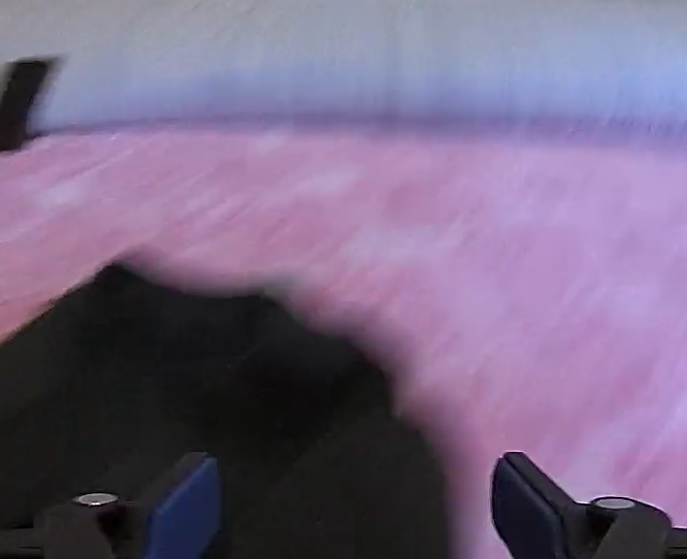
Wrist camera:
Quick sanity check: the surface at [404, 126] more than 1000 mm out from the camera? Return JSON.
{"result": false}

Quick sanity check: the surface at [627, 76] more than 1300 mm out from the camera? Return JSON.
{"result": false}

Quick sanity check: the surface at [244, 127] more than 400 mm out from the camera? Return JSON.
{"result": true}

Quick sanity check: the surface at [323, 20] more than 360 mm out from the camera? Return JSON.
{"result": true}

